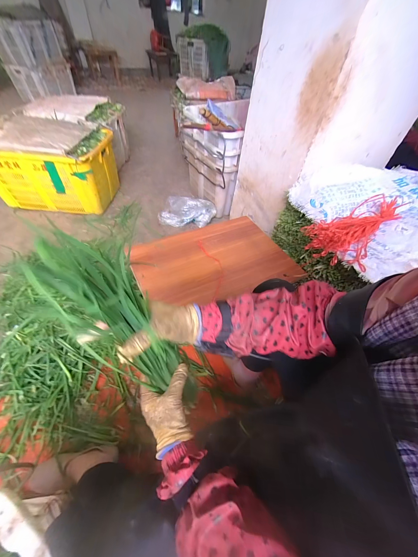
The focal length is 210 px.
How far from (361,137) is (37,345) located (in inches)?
59.82

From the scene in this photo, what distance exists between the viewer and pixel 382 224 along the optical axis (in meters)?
0.816

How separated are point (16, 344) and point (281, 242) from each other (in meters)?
1.106

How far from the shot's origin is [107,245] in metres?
1.196

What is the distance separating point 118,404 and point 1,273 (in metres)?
0.939

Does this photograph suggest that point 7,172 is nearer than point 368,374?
No

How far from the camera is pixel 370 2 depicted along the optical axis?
0.556m

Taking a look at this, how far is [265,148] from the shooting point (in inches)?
38.31

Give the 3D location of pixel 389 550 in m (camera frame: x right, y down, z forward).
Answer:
(0.124, 0.187, 0.144)

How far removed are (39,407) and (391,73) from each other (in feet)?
5.621

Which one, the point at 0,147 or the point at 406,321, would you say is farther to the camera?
the point at 0,147

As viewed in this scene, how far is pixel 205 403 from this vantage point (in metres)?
0.713

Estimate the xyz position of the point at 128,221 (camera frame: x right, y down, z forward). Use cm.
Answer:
(-53.9, -38.0, 140.5)

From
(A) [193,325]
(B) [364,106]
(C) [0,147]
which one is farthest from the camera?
(C) [0,147]

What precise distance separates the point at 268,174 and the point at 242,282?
22.42 inches

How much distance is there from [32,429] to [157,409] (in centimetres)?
60.4

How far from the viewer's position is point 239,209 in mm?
1271

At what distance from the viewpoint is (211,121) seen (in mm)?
1003

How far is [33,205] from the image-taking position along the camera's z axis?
139.5 cm

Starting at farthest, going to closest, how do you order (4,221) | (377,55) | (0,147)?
1. (4,221)
2. (0,147)
3. (377,55)

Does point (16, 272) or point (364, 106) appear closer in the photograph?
point (364, 106)

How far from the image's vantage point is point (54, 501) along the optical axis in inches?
16.88

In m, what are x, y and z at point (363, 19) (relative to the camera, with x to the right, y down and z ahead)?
(0.424, -0.711, 0.576)
